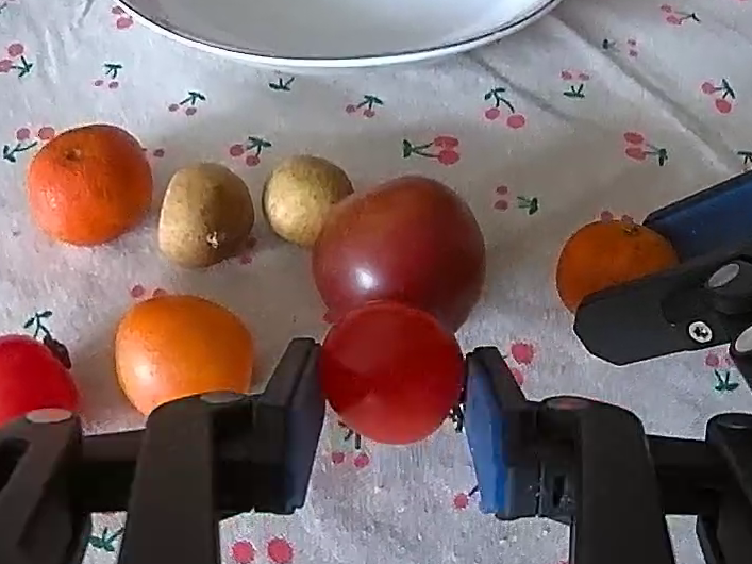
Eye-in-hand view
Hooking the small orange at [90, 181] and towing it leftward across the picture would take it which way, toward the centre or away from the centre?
away from the centre
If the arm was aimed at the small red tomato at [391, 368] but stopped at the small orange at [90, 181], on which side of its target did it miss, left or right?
left
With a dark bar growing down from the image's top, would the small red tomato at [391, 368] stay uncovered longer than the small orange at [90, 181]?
yes
